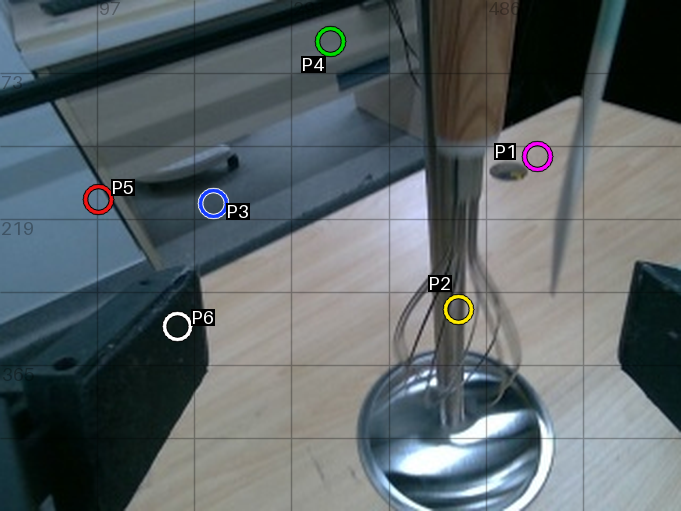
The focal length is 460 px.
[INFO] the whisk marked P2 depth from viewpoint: 26.1 centimeters.
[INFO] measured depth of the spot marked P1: 62.1 centimeters.
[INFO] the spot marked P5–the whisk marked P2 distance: 133.1 centimeters.
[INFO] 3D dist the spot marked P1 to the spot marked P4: 105.9 centimeters.
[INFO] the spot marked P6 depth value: 8.4 centimeters.
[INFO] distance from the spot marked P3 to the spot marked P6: 180.2 centimeters.
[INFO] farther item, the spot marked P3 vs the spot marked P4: The spot marked P3.
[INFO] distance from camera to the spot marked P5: 134.2 centimeters.
